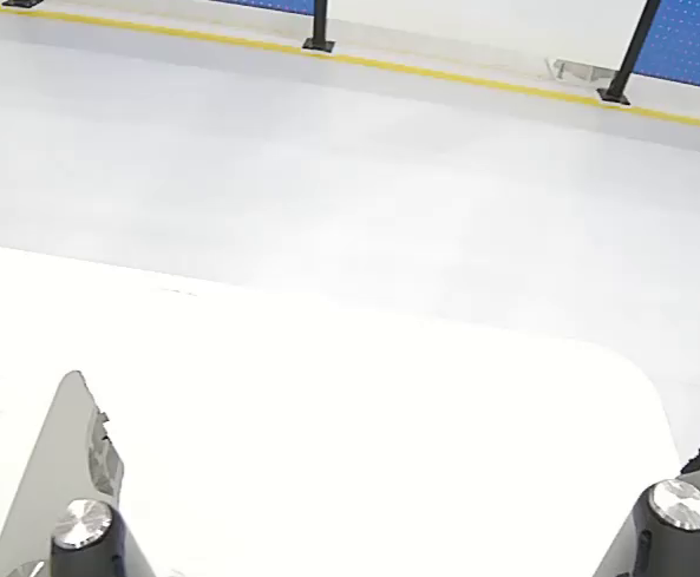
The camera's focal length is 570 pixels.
Let me know whether pixel [531, 184] is farther from the camera than 250 cm. Return JSON. -> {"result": false}
Pixel [367, 97] or pixel [602, 459]: which one is farther away from the camera? Return JSON. -> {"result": "pixel [367, 97]"}
Camera-wise, pixel [190, 12] or pixel [492, 270], which is closer? Return JSON. -> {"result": "pixel [492, 270]"}
Which would the camera see as farther away: pixel [346, 418] or pixel [396, 336]? Return JSON. -> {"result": "pixel [396, 336]"}
What is the true 3D distance from pixel [602, 459] to pixel [492, 270]? (in cm) Return JSON. -> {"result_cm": 124}
Q: distance between pixel [346, 418] and pixel [531, 184]? (in cm) Return JSON. -> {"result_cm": 172}
